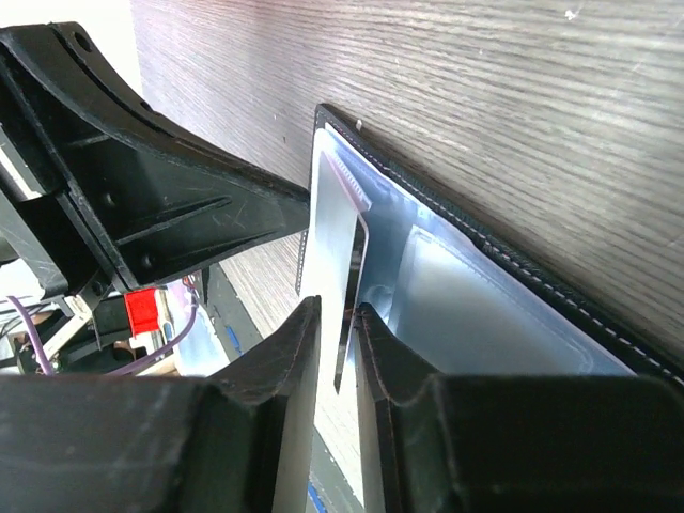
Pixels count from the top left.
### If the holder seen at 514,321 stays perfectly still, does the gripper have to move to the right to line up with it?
yep

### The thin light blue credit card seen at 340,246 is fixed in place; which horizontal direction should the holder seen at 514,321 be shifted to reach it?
left

